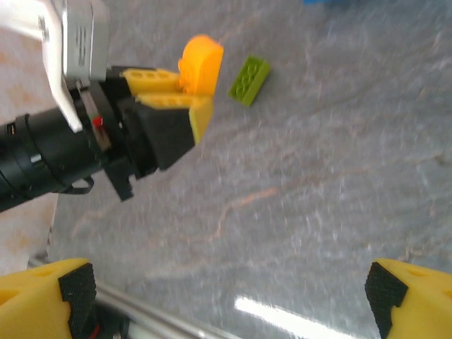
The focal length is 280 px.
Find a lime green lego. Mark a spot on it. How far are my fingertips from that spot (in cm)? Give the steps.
Where the fingertips would meet: at (229, 271), depth ≈ 9.3 cm
Lime green lego: at (247, 85), depth ≈ 38.3 cm
Forward = object depth - fingertip depth = 38.3 - 9.3 = 29.0 cm
Right of the fingertips ≈ 2.6 cm
Down from the fingertips ≈ -14.9 cm
Total distance = √(forward² + right² + down²) = √(29.0² + 2.6² + (-14.9)²) = 32.7 cm
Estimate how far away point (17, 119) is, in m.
0.189
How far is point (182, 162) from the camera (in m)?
0.455
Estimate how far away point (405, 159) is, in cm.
28.1
